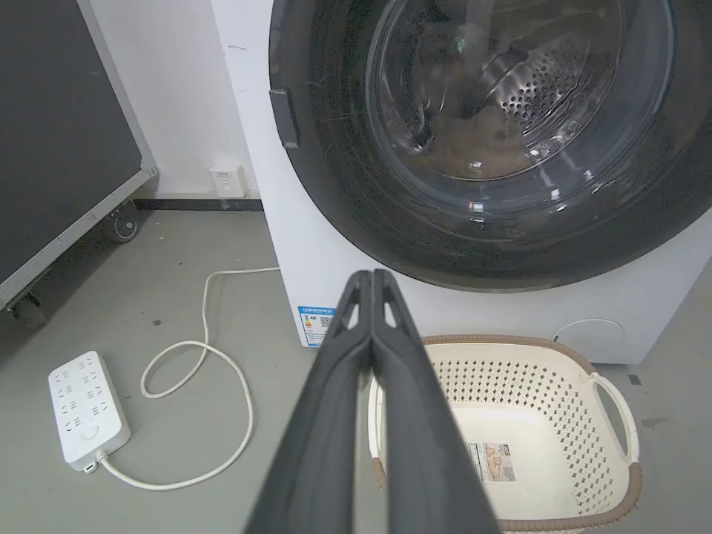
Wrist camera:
- What's the distance from my viewpoint to the perforated steel drum at column 542, row 82?
1: 8.2 inches
2: 28.8 inches
3: 15.4 inches
4: 54.0 inches
- 3
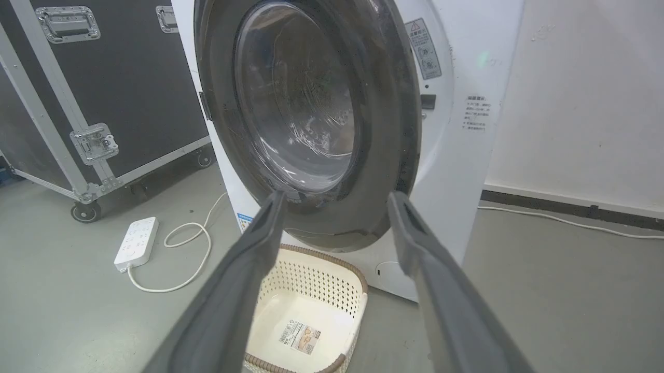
- What's the distance from my viewpoint to the spot at column 363, row 256?
1: 23.1 inches
2: 12.2 inches
- 1
